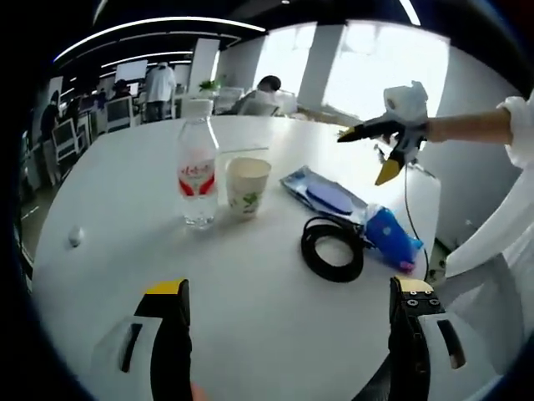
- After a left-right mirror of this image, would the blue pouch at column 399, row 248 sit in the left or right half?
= left
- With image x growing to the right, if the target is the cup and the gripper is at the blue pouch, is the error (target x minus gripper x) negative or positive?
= negative
